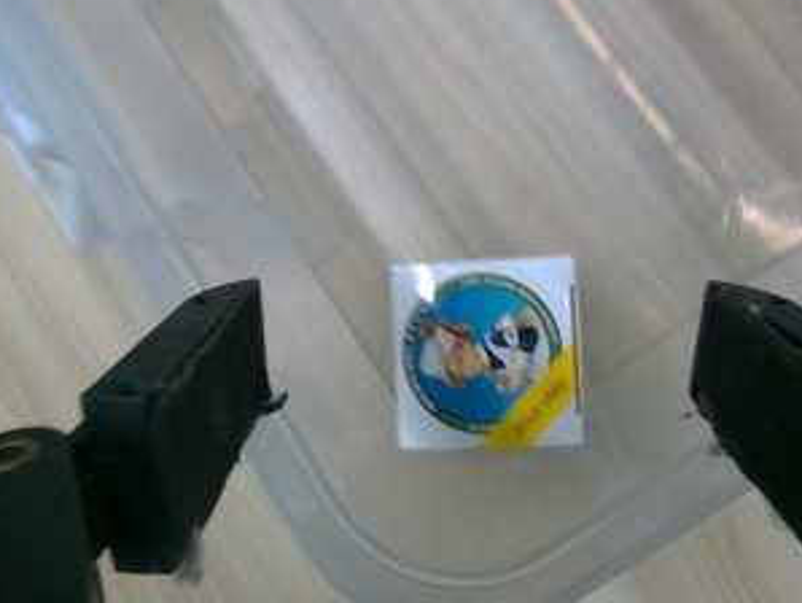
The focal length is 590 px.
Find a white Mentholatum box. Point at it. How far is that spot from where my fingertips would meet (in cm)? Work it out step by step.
Where the fingertips would meet: pixel (476, 313), depth ~ 11.2 cm
White Mentholatum box: pixel (483, 313), depth ~ 13.8 cm
Ahead = object depth - fingertip depth = 13.8 - 11.2 = 2.6 cm
Right of the fingertips ~ 0.4 cm
Down from the fingertips ~ 0.2 cm
Total distance = sqrt(ahead**2 + right**2 + down**2) = sqrt(2.6**2 + 0.4**2 + 0.2**2) = 2.6 cm
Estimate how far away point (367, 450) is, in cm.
20.8
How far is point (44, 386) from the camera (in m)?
0.22
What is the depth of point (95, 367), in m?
0.22
